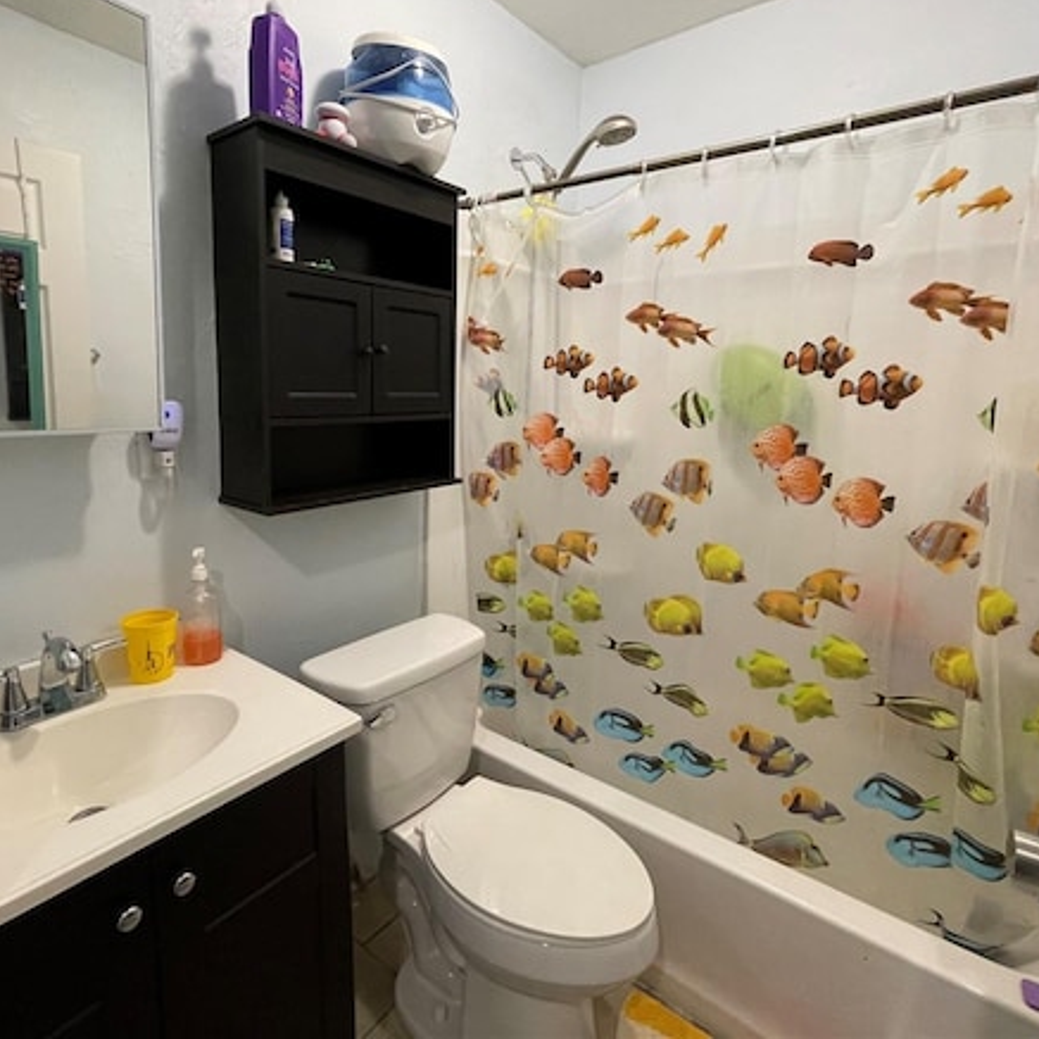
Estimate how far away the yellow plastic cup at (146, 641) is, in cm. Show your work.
Edges: (149, 608), (149, 684)
True size ~ 13.6 cm
Size in the image = 684 - 608 = 76 px
Focal length ~ 630 px
Distance = focal length * true size / size in the image = 630 * 13.6 / 76 = 112.7 cm
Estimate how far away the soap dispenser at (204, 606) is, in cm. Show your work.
Edges: (198, 546), (203, 666)
True size ~ 22.9 cm
Size in the image = sqrt((203 - 198)**2 + (666 - 546)**2) = 120 px
Distance = focal length * true size / size in the image = 630 * 22.9 / 120 = 120.2 cm
